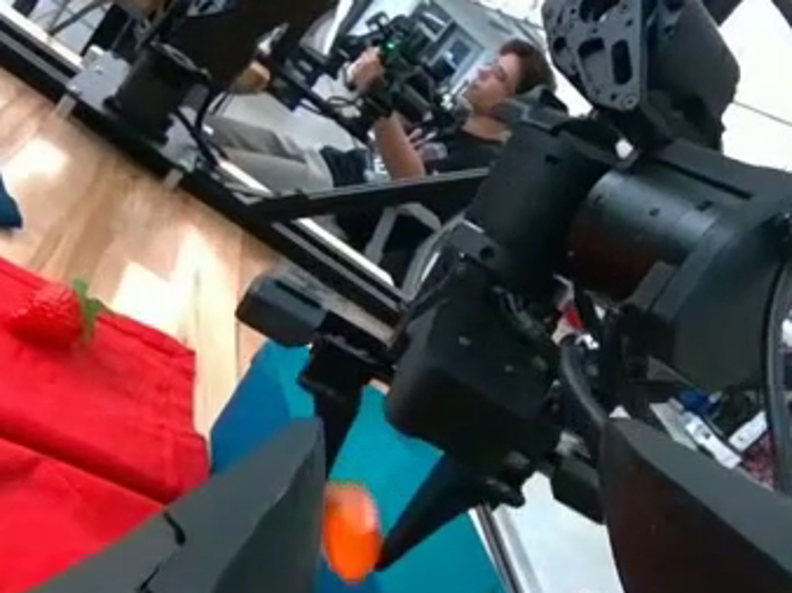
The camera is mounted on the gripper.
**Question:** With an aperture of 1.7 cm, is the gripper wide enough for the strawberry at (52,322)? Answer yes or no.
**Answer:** No.

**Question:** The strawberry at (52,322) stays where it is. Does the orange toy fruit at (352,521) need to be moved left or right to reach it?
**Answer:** left

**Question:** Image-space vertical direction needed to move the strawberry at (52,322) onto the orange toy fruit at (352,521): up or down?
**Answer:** down

